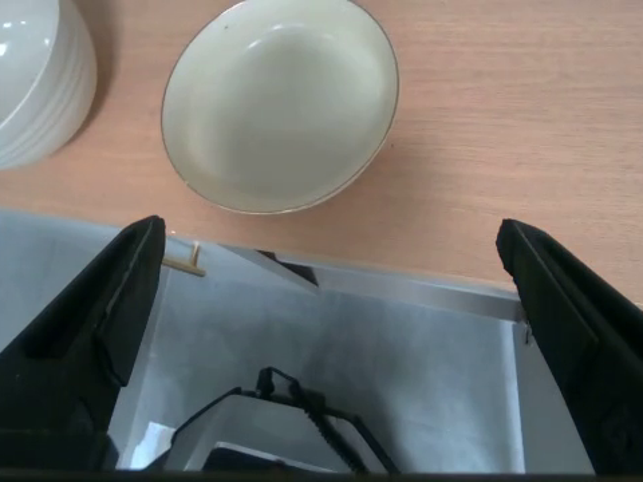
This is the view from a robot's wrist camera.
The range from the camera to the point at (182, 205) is 26.2 centimetres.
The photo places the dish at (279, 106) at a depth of 25.0 centimetres.
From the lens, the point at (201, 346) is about 105.6 centimetres away.
